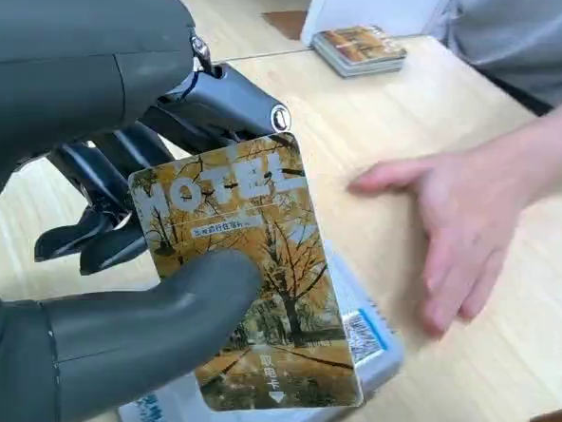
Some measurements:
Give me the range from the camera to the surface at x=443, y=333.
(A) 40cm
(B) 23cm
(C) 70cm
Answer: B
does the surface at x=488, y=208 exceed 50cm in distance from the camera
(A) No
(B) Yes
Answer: A
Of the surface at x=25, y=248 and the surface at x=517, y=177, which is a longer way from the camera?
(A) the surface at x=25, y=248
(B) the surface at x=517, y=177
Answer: B
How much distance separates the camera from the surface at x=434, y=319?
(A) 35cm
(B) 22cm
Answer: B
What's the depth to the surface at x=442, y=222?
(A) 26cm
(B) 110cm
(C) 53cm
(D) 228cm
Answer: A
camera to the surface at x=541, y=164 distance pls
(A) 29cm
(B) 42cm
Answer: A
